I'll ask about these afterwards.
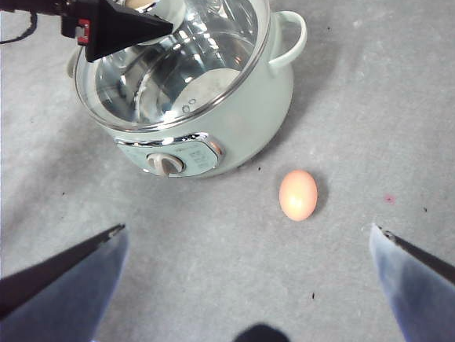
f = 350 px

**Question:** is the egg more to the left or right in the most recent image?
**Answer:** right

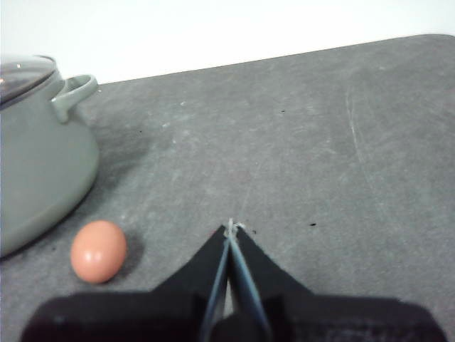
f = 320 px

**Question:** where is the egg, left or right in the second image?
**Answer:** left

